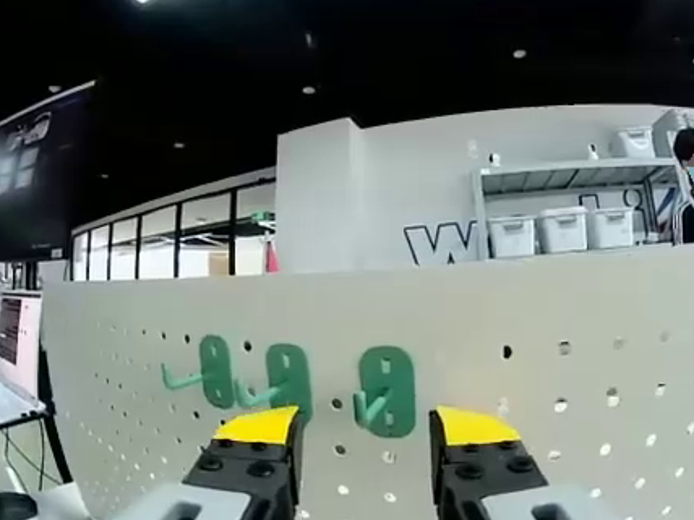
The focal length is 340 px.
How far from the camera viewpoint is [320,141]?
2.871 meters

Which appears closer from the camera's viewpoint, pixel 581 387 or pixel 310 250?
pixel 581 387

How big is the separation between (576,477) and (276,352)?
0.535ft

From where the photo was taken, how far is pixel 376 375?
149 mm

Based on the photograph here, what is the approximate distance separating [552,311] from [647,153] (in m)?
2.551

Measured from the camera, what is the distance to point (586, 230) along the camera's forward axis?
1720 mm

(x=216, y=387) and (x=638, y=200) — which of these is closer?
(x=216, y=387)

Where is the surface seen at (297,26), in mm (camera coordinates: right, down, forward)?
(-366, -1641, 1996)

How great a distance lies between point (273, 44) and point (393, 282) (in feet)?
8.634

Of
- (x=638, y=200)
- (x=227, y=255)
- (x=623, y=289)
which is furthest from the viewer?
(x=227, y=255)

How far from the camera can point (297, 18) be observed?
1924mm

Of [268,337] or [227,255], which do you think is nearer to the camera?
[268,337]

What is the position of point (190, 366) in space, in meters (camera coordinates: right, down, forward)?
(-0.100, 0.068, 0.195)

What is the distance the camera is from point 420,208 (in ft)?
8.681

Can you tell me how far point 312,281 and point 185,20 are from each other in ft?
8.474

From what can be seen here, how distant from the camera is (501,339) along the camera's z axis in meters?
0.130

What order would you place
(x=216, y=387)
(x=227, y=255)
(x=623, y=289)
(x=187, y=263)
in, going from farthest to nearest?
(x=187, y=263), (x=227, y=255), (x=216, y=387), (x=623, y=289)

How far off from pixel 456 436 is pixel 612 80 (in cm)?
327.3

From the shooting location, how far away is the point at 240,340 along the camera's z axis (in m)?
0.179

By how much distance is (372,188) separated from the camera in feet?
9.233

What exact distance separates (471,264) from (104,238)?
21.531 ft

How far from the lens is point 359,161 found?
282.5 centimetres

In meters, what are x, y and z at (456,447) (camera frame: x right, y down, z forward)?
(0.030, 0.053, 0.082)
